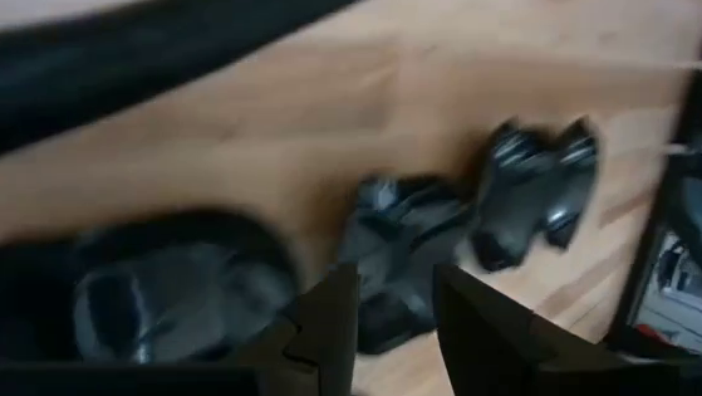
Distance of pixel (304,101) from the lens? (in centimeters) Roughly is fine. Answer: Its depth is about 15 cm.
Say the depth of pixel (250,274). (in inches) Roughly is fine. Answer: Around 6 in.
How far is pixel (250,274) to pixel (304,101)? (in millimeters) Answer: Just about 67 mm.
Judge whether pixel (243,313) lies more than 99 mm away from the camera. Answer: Yes.
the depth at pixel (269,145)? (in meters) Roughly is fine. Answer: The camera is 0.15 m from pixel (269,145).
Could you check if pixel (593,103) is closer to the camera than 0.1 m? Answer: No.
